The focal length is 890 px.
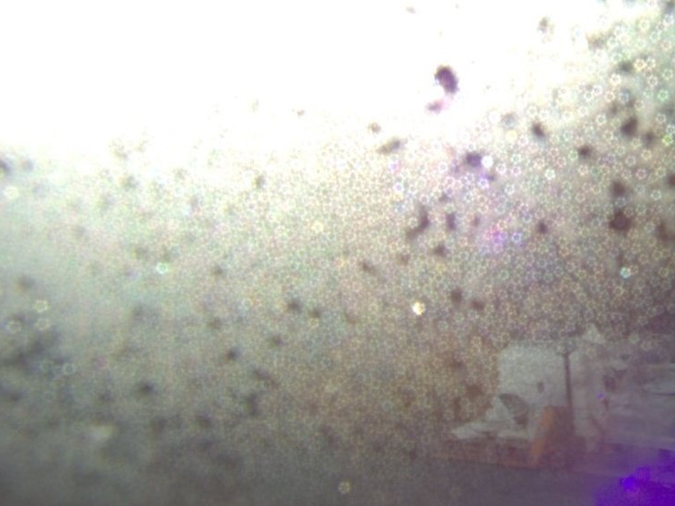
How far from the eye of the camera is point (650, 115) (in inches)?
622

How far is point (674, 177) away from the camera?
2016cm

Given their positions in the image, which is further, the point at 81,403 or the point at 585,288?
the point at 81,403

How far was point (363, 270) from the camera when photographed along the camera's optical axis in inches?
420

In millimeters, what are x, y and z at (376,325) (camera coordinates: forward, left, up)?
(10452, -459, -802)

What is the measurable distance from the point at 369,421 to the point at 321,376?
10.1 ft

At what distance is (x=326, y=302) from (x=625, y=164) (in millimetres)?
9929

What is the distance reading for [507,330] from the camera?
913cm

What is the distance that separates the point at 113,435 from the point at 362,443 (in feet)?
9.79

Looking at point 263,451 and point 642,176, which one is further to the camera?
point 642,176

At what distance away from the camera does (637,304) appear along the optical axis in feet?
36.6

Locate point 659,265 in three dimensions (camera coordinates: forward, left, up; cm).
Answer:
(1159, -435, -14)

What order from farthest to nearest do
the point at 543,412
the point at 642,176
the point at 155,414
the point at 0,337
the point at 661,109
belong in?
the point at 642,176
the point at 0,337
the point at 661,109
the point at 155,414
the point at 543,412

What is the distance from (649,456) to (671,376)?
0.90m

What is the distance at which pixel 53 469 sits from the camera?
27.5ft

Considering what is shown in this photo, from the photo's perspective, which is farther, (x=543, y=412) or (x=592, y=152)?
(x=592, y=152)

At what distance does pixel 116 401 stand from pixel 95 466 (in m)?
4.35

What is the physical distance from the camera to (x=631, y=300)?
435 inches

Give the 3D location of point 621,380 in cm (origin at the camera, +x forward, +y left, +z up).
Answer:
(824, -272, -118)

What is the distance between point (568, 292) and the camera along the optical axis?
10036 millimetres

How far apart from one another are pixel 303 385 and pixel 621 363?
211 inches

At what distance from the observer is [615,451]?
7929 millimetres

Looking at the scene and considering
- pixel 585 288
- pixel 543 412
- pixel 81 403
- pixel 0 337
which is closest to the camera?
pixel 543 412
